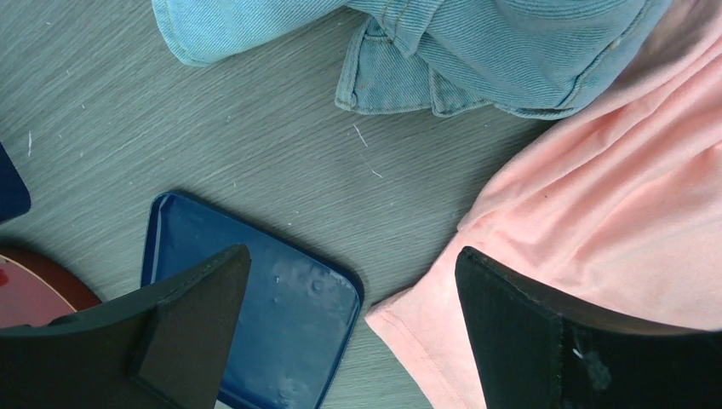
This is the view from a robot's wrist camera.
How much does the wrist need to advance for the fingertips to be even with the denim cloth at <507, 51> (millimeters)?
54 mm forward.
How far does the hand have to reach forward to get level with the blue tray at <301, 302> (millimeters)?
47 mm from the fingertips.
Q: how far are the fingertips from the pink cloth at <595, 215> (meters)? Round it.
Looks like 0.14 m.
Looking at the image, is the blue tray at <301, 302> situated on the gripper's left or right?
Should be left.
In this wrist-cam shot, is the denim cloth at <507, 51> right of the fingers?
Yes
